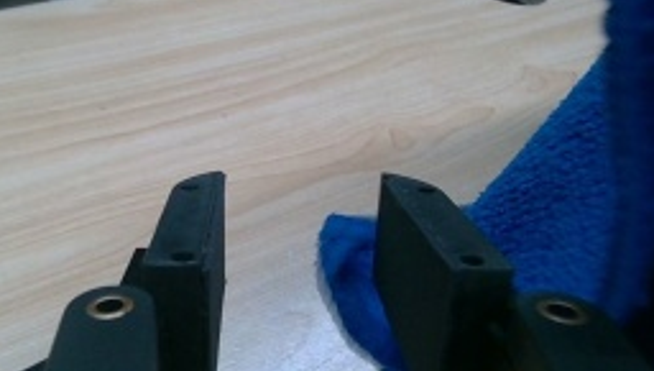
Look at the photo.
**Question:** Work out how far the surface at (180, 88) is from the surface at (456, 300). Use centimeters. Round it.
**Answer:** From the surface at (180, 88) to the surface at (456, 300) it is 21 cm.

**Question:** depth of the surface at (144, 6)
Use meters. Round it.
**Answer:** Relative to the camera, the surface at (144, 6) sits at a depth of 0.31 m.

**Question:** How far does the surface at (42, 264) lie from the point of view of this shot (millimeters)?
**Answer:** From the lens, the surface at (42, 264) is about 182 mm away.

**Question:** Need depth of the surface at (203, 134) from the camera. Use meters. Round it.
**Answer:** In camera coordinates, the surface at (203, 134) has a depth of 0.24 m.

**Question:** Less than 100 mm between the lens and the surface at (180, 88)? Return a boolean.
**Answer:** False

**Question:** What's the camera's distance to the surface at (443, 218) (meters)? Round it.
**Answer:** The z-distance from the camera to the surface at (443, 218) is 0.09 m.

